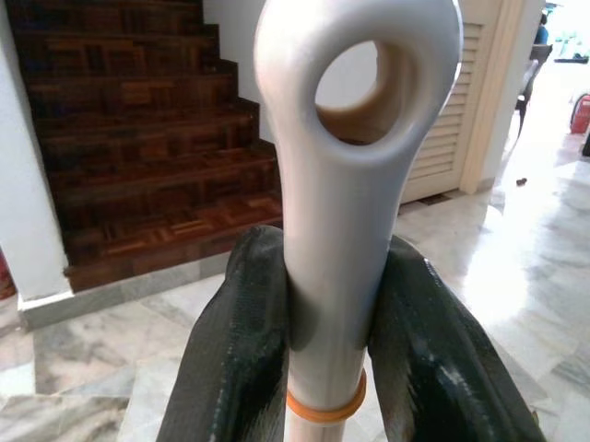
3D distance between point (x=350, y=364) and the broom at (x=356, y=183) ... 4.9 cm
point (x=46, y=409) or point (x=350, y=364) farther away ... point (x=46, y=409)
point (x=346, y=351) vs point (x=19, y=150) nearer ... point (x=346, y=351)
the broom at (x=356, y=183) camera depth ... 6.0 cm
